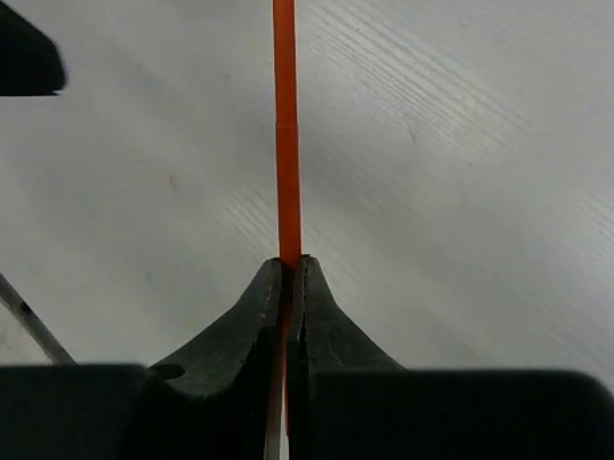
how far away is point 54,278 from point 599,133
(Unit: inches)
11.9
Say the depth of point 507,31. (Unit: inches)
9.1
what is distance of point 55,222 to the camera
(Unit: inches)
12.5
